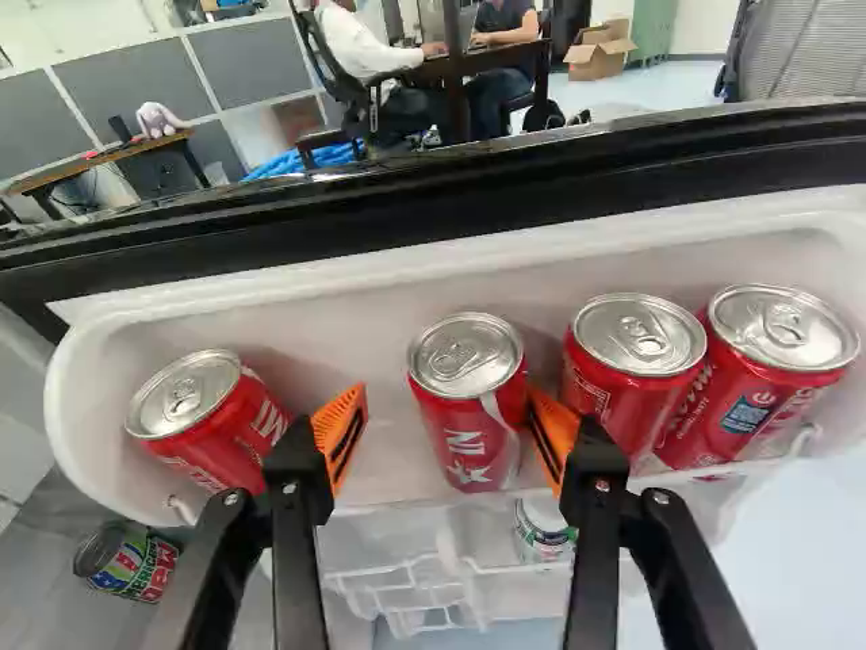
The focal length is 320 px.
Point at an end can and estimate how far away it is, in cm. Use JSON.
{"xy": [758, 381], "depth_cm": 12.8}
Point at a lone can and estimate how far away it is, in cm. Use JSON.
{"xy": [215, 428], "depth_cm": 15.1}
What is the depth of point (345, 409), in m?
0.16
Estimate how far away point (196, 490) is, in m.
0.19
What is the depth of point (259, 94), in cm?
266.8
